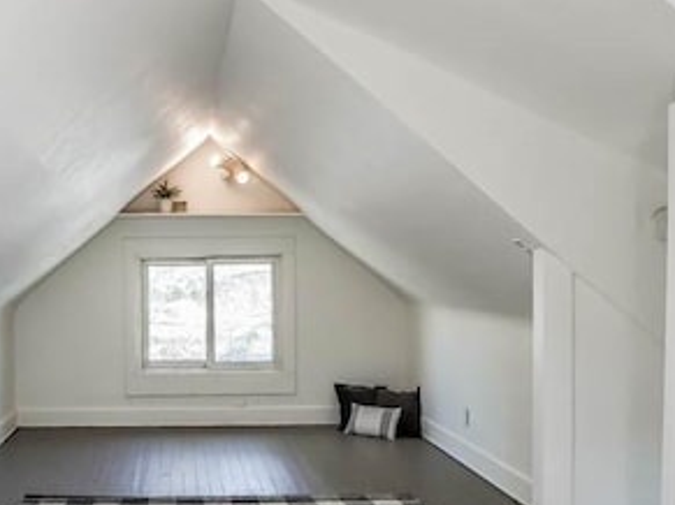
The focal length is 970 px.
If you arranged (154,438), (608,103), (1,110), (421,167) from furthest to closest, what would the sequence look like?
(154,438)
(421,167)
(608,103)
(1,110)

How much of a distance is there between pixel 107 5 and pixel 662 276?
1.90 meters

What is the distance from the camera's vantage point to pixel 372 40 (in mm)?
3249

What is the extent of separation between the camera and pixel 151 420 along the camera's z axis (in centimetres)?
716

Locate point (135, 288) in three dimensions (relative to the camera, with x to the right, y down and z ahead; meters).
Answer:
(-1.52, 0.27, 7.27)

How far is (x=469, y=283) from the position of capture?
191 inches

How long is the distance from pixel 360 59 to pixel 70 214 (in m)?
2.02

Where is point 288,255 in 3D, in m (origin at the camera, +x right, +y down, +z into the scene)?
(-0.37, 0.03, 7.41)

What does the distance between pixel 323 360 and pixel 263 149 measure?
7.51 feet

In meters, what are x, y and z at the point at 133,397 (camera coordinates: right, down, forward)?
(-1.53, 1.09, 7.20)

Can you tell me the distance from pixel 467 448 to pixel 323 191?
1.68 meters

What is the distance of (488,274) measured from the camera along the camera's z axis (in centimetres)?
438

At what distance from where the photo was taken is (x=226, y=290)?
295 inches

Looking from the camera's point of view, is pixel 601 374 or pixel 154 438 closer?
pixel 601 374

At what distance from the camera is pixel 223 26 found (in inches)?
145

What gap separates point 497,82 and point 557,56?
0.44 meters

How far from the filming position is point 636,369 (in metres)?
3.33

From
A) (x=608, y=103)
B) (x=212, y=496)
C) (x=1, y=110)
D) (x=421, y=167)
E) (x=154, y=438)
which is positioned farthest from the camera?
(x=154, y=438)

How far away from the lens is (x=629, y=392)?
3342 mm

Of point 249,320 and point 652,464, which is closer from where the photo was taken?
point 652,464

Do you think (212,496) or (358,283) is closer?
(212,496)

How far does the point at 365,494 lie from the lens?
4767mm

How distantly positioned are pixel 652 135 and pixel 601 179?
31 cm
